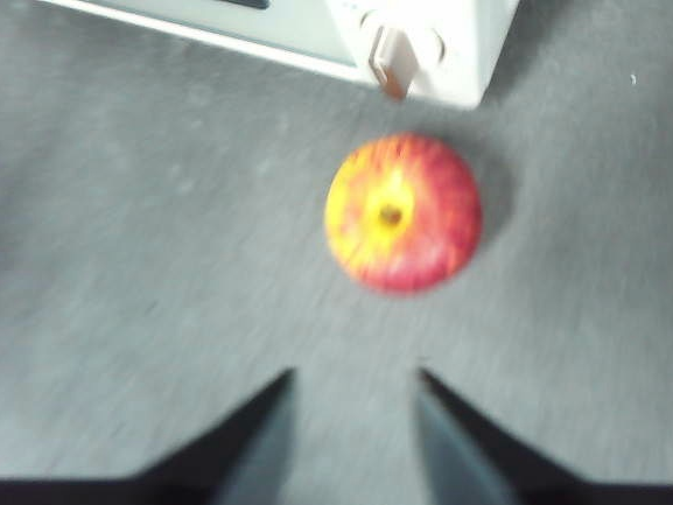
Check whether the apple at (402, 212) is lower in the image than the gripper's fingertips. no
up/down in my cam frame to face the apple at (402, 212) up
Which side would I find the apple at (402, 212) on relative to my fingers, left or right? right
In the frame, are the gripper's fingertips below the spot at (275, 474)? no
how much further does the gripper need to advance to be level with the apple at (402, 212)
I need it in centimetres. 11.1
